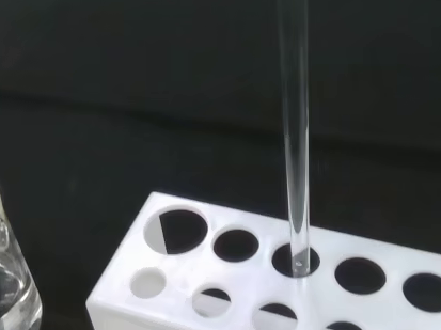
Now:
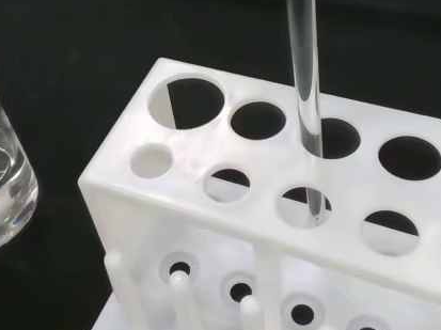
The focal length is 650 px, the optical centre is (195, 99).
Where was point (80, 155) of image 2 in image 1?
[78, 277]
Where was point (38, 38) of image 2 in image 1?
[39, 169]
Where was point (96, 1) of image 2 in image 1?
[90, 134]
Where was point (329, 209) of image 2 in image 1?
[296, 321]
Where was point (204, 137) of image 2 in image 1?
[192, 260]
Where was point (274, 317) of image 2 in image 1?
out of view
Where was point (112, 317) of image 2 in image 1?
out of view
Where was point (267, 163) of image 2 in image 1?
[244, 283]
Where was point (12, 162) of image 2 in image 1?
[21, 286]
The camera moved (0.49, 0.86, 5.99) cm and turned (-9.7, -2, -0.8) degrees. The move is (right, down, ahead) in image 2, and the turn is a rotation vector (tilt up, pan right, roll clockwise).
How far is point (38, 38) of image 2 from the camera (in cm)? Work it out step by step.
Match in image 1: (39, 169)
Lens distortion: small
With the camera's turn undone = (39, 169) rotated by (9.7, 2, 0.8) degrees = (63, 57)
Parallax in x = 63 - 38 = 25 px
Pixels from centre = 63 - 195 = -132 px
Depth = (focal length · move right - pixels from centre · move ahead) / parallax = (650 · 0.49 - (-132) · 5.99) / 25 = (318.5 - (-790.68)) / 25 = 1109.18 / 25 = 44.4 cm
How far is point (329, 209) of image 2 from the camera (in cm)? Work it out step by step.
Match in image 1: (296, 321)
Lens distortion: small
With the camera's turn undone = (296, 321) rotated by (9.7, 2, 0.8) degrees = (312, 206)
Parallax in x = 312 - 329 = -17 px
Pixels from centre = 312 - 195 = 117 px
Depth = (focal length · move right - pixels from centre · move ahead) / parallax = (650 · 0.49 - 117 · 5.99) / (-17) = (318.5 - 700.83) / (-17) = -382.33 / (-17) = 22.5 cm
